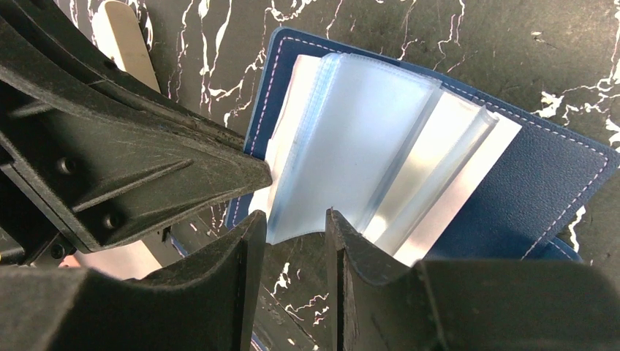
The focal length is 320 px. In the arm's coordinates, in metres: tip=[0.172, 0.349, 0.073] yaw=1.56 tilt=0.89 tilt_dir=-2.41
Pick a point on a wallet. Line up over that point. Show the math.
Wallet: pixel (554, 166)
Spot straight below the gripper: (298, 214)
Offset right in the picture ~ 0.093 m
Offset up in the picture ~ 0.027 m
Picture right, in the arm's axes = (cos(yaw), sin(yaw)) = (cos(1.56), sin(1.56)) = (0.011, 1.000)
Picture up, in the arm's axes = (-sin(yaw), cos(yaw)) = (-1.000, 0.011)
Move = offset right * picture right + offset up * picture up = 0.093 * (0.011, 1.000) + 0.027 * (-1.000, 0.011) = (-0.026, 0.093) m
New position = tip + move = (0.172, 0.349) + (-0.026, 0.093) = (0.146, 0.442) m
Length of the move = sqrt((-0.026)**2 + 0.093**2) = 0.097 m
Lined up already (within 0.02 m)? 0.097 >= 0.02, so no
